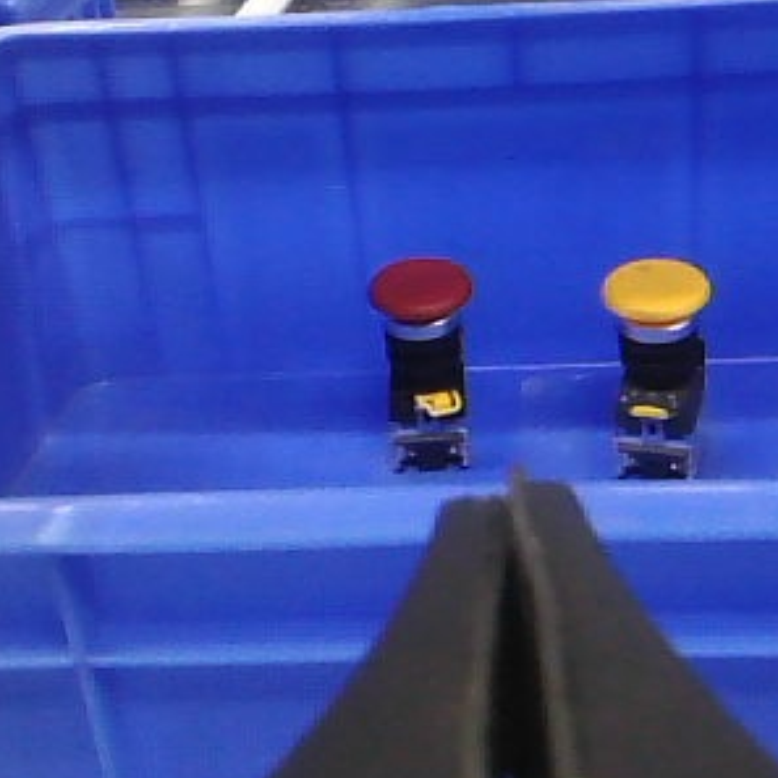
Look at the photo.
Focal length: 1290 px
1. If this image were displayed mirrored, would the yellow button at [656, 289] show up on the right or left half?
Left.
2. To crop this photo so the red button at [420, 294] stays in but the yellow button at [656, 289] is cut off, which side should I trim from, right or left?
Right.
